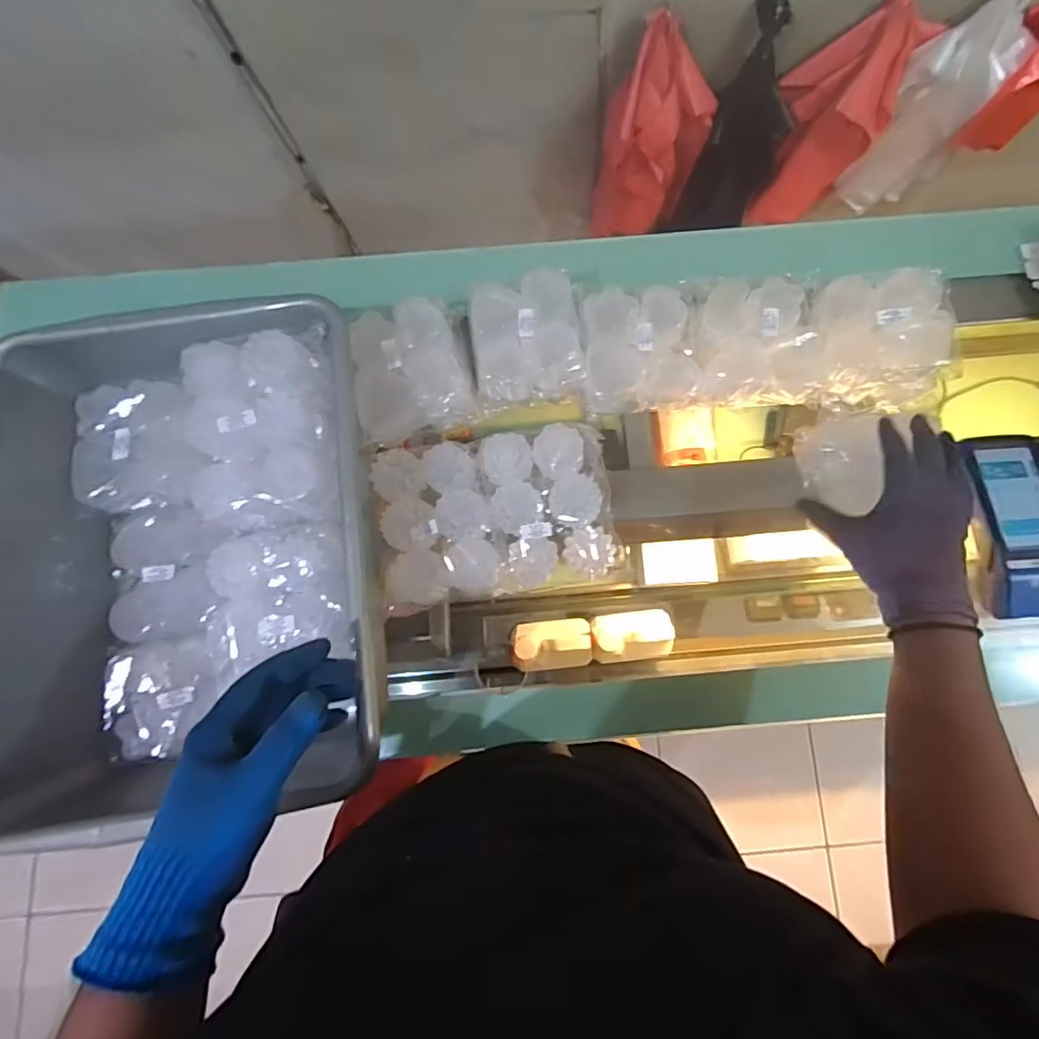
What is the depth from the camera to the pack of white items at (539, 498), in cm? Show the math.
Edge pixels: (546, 425), (570, 584)
Real size across the view ≈ 17.7 cm
Apparent size = √((570 - 546)² + (584 - 425)²) = 161 px
Focal length ≈ 550 px
Distance = focal length · real size / apparent size = 550 · 17.7 / 161 = 60.5 cm
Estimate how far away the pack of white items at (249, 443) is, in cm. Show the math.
Edge pixels: (260, 331), (260, 528)
Real size across the view ≈ 18.7 cm
Apparent size = 528 - 331 = 197 px
Distance = focal length · real size / apparent size = 550 · 18.7 / 197 = 52.2 cm
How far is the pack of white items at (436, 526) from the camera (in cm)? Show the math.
Edge pixels: (409, 448), (430, 607)
Real size across the view ≈ 17.3 cm
Apparent size = √((430 - 409)² + (607 - 448)²) = 160 px
Distance = focal length · real size / apparent size = 550 · 17.3 / 160 = 59.5 cm
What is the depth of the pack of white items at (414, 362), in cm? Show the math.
Edge pixels: (401, 301), (440, 431)
Real size across the view ≈ 14.9 cm
Apparent size = √((440 - 401)² + (431 - 301)²) = 136 px
Distance = focal length · real size / apparent size = 550 · 14.9 / 136 = 60.3 cm
